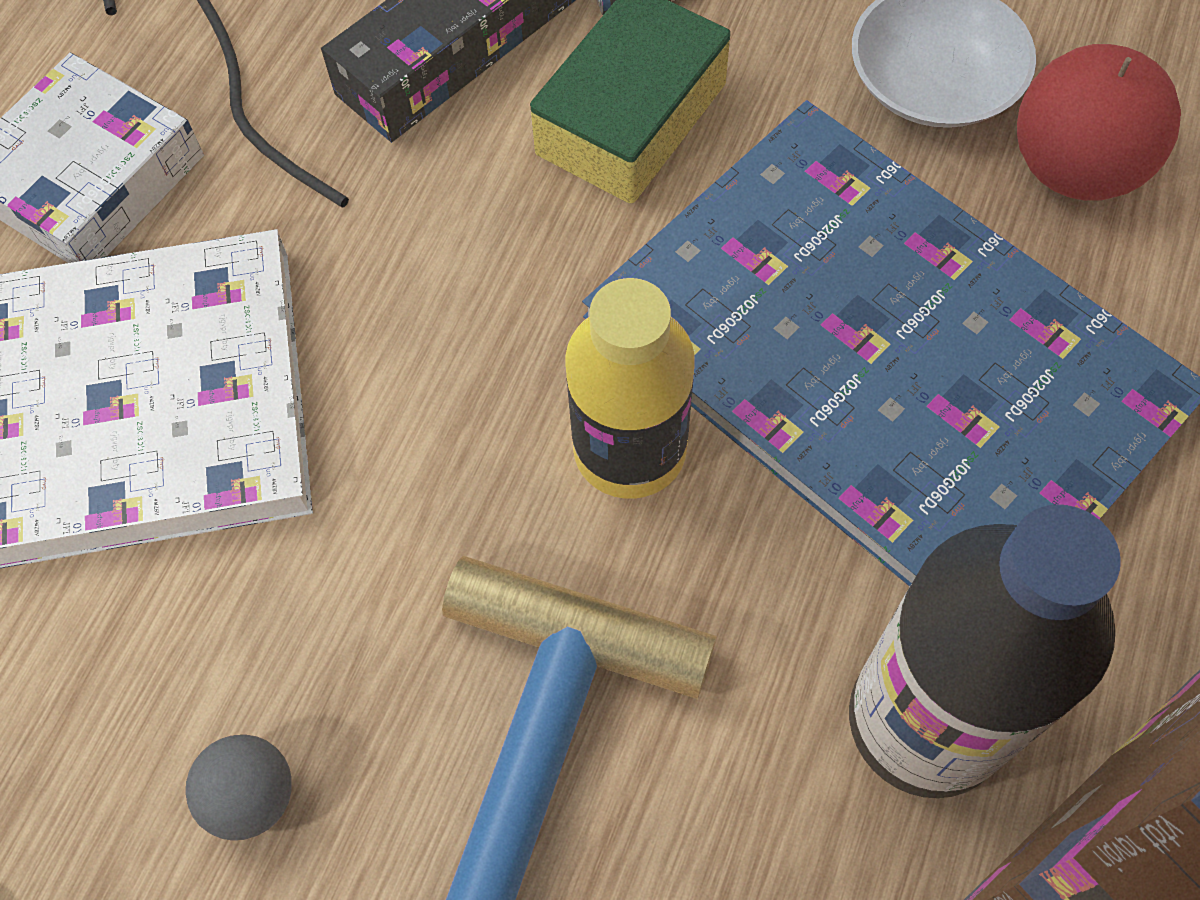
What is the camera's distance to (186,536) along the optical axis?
0.582 m

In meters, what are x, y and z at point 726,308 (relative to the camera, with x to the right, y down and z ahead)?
(0.058, -0.065, 0.609)

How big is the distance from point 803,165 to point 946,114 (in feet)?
0.277

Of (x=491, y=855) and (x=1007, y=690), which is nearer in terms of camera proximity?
(x=1007, y=690)

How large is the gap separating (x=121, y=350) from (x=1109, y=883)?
1.501 feet

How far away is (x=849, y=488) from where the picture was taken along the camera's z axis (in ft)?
1.868

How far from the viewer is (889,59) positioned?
2.233 feet

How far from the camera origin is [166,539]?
58.1 centimetres

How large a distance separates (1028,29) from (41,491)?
53.4 centimetres

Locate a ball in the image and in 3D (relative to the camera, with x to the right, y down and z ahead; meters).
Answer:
[238, 787], at (-0.135, 0.126, 0.496)

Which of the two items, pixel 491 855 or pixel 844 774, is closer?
pixel 491 855

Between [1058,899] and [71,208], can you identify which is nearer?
[1058,899]

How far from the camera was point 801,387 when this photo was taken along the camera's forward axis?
0.590m

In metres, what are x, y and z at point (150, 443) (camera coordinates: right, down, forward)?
(-0.195, -0.003, 0.578)

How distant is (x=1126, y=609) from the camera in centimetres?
55.9

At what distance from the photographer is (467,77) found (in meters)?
0.680

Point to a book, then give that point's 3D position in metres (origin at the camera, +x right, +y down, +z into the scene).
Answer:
(900, 349), at (0.135, -0.045, 0.598)

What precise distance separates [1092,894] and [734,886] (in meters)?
0.181

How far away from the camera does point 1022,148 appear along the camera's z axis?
630mm
